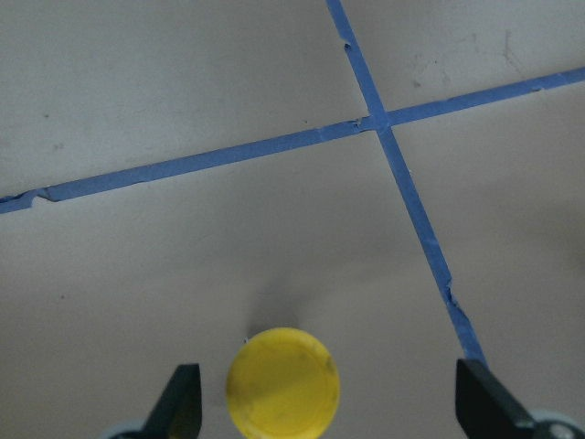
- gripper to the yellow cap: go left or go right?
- left
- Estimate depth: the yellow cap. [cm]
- about 17 cm
